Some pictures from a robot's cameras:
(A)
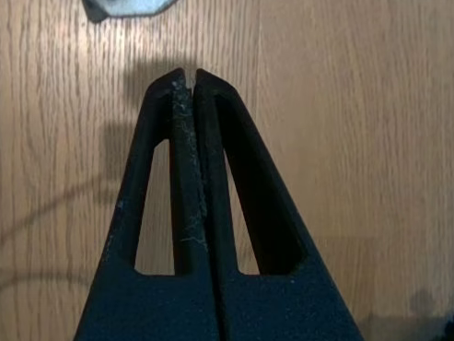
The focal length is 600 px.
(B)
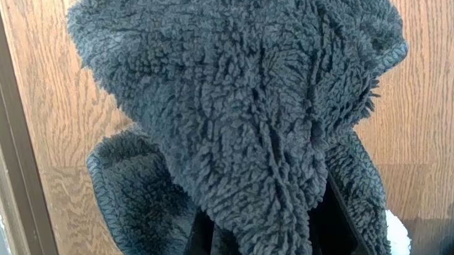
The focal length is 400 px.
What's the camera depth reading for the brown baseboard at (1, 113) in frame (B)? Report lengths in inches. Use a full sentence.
The image puts the brown baseboard at (1, 113) in frame (B) at a depth of 17.5 in.
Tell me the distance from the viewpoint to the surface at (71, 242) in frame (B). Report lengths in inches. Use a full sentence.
The image puts the surface at (71, 242) in frame (B) at a depth of 21.9 in.
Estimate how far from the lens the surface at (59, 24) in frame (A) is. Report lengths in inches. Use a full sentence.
The camera is separated from the surface at (59, 24) in frame (A) by 21.7 in.
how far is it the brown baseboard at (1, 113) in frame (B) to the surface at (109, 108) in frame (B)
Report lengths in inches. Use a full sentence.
The estimated distance from the surface at (109, 108) in frame (B) to the brown baseboard at (1, 113) in frame (B) is 4.6 in.
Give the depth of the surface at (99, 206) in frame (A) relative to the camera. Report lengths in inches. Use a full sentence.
The surface at (99, 206) in frame (A) sits 23.3 in from the camera.
